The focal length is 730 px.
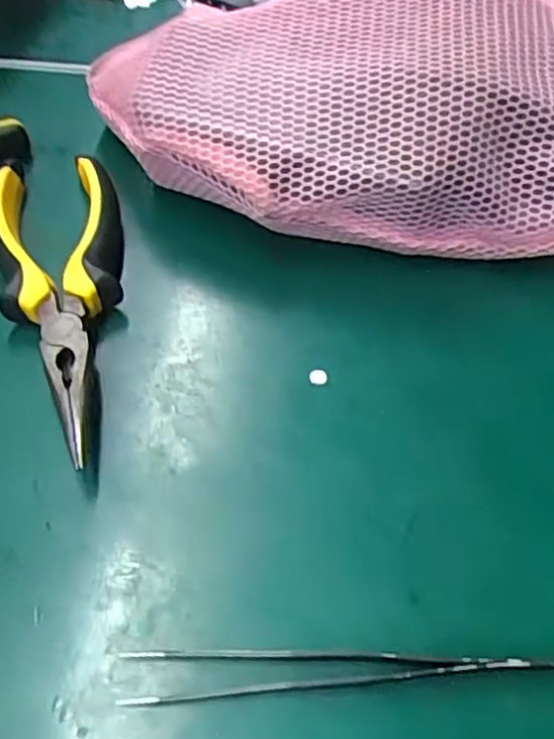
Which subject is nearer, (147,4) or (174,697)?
(174,697)

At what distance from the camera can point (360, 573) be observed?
0.812 feet

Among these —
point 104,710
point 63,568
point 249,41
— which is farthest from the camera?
point 249,41

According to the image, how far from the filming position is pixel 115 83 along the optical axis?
12.55 inches

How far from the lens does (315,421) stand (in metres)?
0.28

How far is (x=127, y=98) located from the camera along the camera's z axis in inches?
11.96

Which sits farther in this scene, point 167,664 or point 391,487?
point 391,487

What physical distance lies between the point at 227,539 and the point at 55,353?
3.69 inches

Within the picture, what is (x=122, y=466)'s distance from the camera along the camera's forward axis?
0.26 meters

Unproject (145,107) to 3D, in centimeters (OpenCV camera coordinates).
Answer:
(-5.2, -10.5, 29.5)

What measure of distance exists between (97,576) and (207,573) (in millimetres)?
36

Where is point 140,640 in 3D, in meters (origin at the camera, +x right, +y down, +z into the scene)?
(-0.043, 0.087, 0.229)

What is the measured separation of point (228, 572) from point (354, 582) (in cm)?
4.3

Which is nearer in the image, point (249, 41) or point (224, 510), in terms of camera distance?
point (224, 510)

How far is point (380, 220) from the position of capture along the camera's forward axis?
29.7 cm

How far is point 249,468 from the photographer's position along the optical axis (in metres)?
0.26

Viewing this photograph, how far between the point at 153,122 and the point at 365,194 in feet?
0.29

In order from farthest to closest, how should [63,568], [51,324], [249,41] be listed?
[249,41]
[51,324]
[63,568]

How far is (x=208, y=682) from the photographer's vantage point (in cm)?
22.2

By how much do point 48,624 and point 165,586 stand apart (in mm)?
38

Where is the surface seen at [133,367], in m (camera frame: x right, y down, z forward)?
(-0.057, -0.001, 0.287)

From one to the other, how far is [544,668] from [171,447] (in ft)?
0.48

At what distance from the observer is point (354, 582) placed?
0.24m
